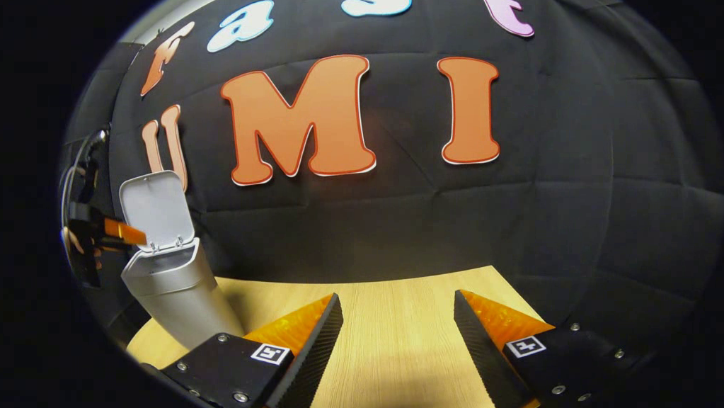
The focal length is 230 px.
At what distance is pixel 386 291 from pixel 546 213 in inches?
27.31

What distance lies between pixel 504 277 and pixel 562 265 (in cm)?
32.5

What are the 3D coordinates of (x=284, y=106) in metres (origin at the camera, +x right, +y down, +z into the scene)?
(-0.207, -0.281, 0.515)

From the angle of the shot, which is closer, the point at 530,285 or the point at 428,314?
the point at 428,314

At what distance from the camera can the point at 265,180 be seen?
0.584 meters

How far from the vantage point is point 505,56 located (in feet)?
1.624

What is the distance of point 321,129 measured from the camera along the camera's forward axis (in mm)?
547

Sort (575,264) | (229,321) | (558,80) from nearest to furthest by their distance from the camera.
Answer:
(229,321) < (558,80) < (575,264)

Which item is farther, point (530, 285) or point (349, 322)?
point (530, 285)

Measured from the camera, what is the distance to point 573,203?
637mm

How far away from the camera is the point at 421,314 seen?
0.543 metres

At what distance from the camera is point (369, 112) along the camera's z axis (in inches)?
21.54

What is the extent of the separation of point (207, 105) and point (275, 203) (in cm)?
40.4

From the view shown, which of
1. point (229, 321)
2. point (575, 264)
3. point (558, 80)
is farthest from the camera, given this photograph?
point (575, 264)

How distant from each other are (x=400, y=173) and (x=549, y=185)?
59.0 centimetres

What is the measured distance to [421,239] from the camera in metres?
0.679

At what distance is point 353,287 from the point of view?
71.4 centimetres

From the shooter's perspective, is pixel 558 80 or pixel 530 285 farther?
pixel 530 285

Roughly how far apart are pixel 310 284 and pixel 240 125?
23.68 inches

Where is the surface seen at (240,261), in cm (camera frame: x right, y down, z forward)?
(-41.6, 21.7, 66.6)

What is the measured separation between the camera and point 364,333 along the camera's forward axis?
50.0cm

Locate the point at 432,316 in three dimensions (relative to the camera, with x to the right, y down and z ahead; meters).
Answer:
(0.181, 0.352, 0.525)

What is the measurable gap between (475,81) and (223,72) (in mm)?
763
